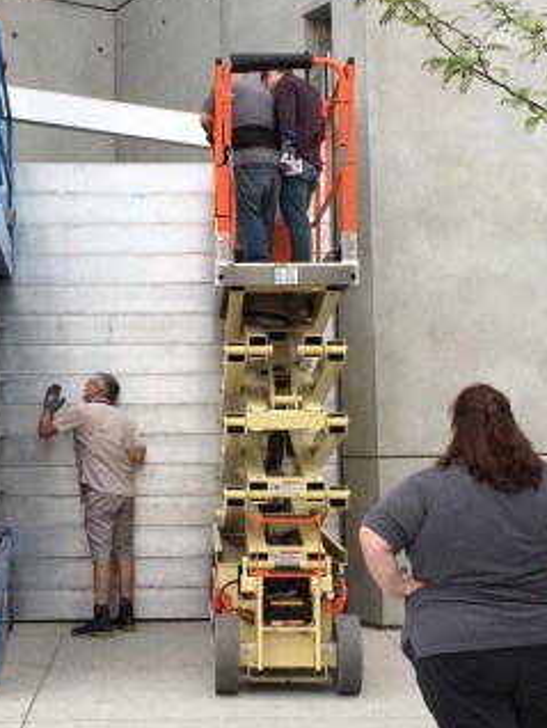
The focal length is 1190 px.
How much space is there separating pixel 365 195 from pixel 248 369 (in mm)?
2285

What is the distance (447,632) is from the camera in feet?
12.5

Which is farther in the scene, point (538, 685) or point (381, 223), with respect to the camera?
point (381, 223)

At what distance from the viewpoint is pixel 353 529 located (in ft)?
29.9

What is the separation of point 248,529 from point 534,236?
3.51m

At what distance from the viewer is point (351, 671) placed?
666 centimetres

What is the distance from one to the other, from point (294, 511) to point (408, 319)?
2.26 metres

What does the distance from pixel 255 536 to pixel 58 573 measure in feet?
9.08

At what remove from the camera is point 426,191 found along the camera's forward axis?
8871mm

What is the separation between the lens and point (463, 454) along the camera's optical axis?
12.9 feet

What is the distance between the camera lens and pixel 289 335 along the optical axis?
24.3ft

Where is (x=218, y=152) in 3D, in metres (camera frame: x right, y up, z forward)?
(-0.32, 1.22, 6.83)

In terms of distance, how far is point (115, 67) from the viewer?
41.5ft

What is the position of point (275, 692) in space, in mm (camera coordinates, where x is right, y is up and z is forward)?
(10, -1883, 6859)

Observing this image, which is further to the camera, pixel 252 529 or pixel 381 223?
pixel 381 223

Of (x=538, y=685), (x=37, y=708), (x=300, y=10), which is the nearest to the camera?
(x=538, y=685)

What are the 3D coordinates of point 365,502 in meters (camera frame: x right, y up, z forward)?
(0.67, -1.03, 8.89)

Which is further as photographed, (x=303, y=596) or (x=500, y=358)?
(x=500, y=358)

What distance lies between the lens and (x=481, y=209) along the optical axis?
8.93 m

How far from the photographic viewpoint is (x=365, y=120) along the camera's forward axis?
8841mm

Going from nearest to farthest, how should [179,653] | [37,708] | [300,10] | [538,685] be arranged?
[538,685]
[37,708]
[179,653]
[300,10]

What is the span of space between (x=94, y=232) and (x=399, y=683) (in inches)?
166

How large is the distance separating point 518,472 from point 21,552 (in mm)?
5879
